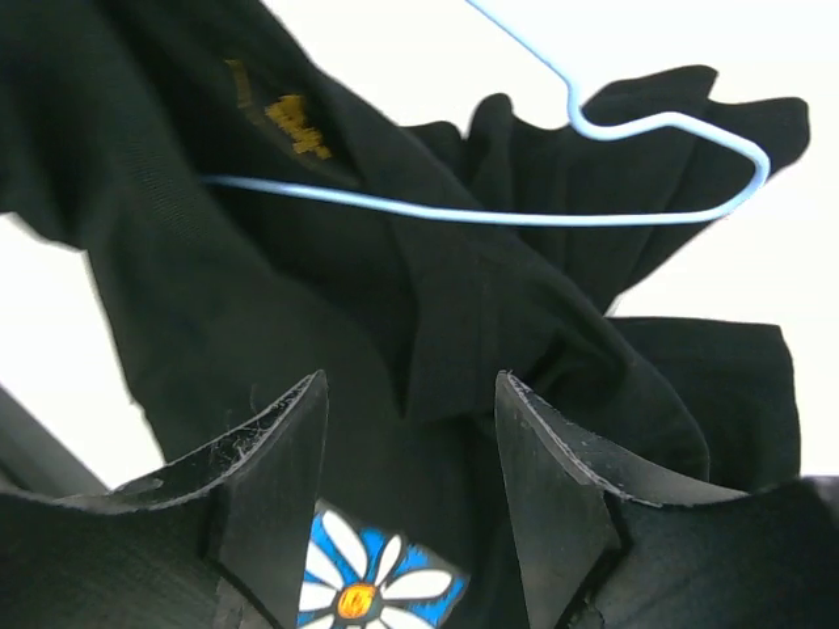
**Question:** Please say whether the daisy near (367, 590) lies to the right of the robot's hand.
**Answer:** no

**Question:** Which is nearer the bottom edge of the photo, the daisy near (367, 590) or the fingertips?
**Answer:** the daisy near (367, 590)

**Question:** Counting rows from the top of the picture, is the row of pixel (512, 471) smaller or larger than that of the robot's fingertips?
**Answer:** larger

